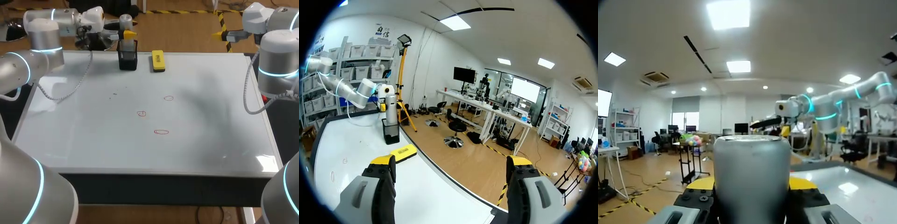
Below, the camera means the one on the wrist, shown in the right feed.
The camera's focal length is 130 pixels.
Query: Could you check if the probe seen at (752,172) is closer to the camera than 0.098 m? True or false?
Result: true
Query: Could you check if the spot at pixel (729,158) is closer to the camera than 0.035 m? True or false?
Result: false
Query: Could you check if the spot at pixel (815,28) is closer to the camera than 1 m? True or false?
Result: false
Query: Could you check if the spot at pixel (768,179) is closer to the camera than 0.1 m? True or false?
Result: true
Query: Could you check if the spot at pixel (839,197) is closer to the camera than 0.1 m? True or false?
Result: false
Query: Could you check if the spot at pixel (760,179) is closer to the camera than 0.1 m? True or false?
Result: true
